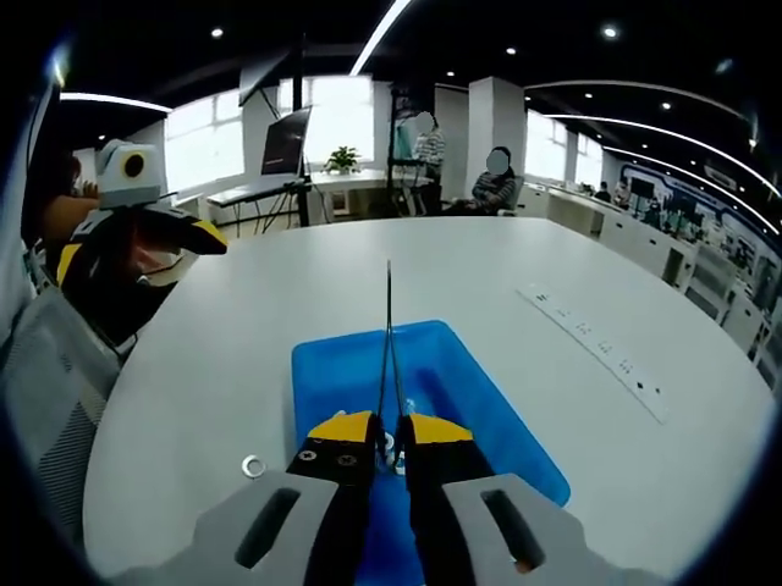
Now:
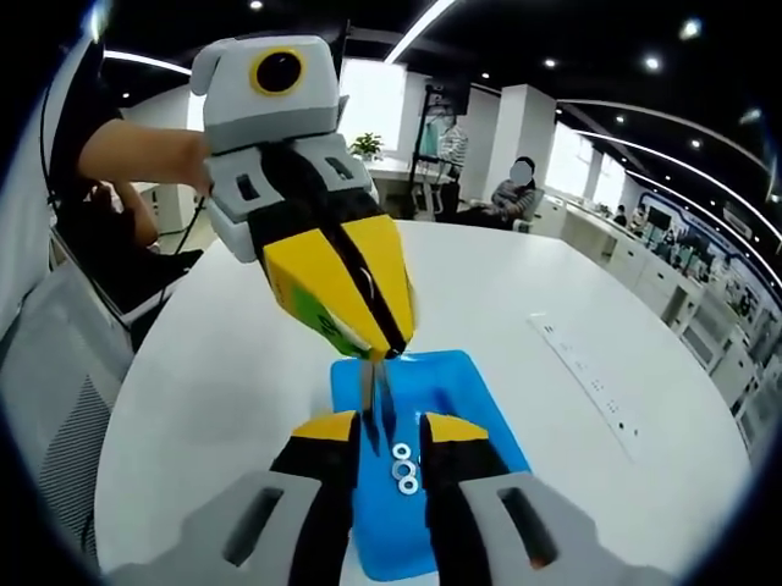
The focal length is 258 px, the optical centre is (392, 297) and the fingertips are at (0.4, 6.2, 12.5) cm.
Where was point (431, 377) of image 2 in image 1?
[410, 351]
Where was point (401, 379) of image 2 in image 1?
[375, 353]
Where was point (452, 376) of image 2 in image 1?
[433, 348]
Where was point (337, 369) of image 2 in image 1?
[301, 351]
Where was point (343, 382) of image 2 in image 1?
[307, 363]
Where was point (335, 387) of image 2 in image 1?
[296, 368]
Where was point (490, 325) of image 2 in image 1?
[476, 300]
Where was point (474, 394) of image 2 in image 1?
[459, 364]
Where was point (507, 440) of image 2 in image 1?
[502, 407]
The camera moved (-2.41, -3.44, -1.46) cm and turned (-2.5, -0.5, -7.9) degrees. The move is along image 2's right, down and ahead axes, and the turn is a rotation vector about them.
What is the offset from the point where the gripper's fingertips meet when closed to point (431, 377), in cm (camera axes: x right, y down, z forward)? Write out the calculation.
Match in image 1: (410, 351)
Lens distortion: too large to triangulate
Depth by eye ~ 23.2 cm
Right of the camera ~ 3.7 cm
Down from the camera ~ 7.5 cm
From the fingertips = (right, down, depth) - fingertips = (3.7, 7.5, 23.2) - (0.4, 6.2, 12.5) = (3.3, 1.3, 10.7) cm
Between the fingers? no
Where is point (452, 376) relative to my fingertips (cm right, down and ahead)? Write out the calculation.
Match in image 1: (433, 348)
Lens distortion: too large to triangulate
Depth by eye ~ 22.8 cm
Right of the camera ~ 5.6 cm
Down from the camera ~ 7.3 cm
From the fingertips = (right, down, depth) - fingertips = (5.6, 7.3, 22.8) - (0.4, 6.2, 12.5) = (5.2, 1.1, 10.3) cm
Between the fingers? no
